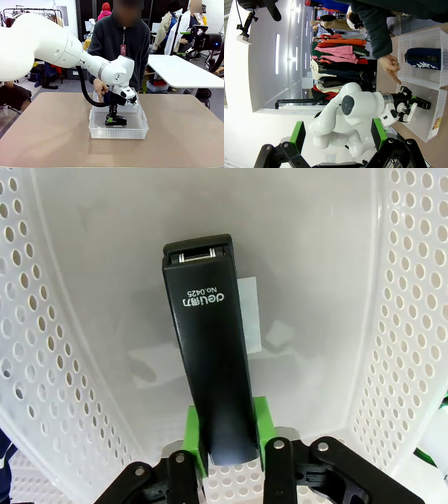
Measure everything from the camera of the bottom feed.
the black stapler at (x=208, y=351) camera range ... 112 mm.
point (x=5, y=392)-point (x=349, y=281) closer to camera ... Point (x=5, y=392).
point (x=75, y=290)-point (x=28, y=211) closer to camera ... Point (x=28, y=211).
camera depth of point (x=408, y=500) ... 64 mm.
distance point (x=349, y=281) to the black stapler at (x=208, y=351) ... 100 mm.
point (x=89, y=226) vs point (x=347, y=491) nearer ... Point (x=347, y=491).
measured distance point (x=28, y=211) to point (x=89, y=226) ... 36 mm.
